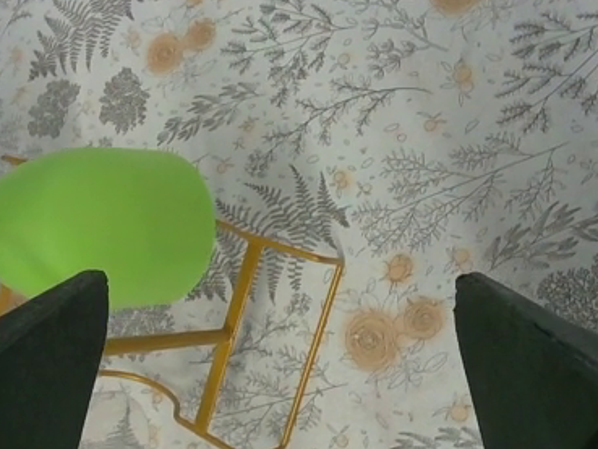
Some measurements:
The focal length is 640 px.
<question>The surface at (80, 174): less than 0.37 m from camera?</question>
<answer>yep</answer>
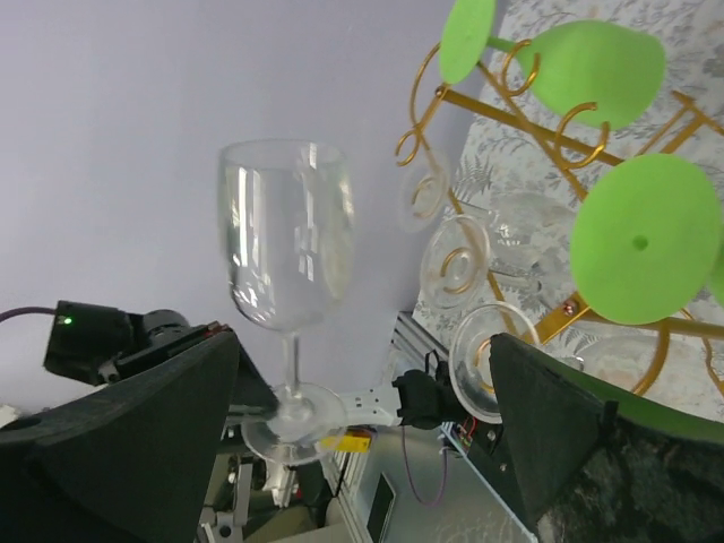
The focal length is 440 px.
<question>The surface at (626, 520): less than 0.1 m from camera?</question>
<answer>yep</answer>
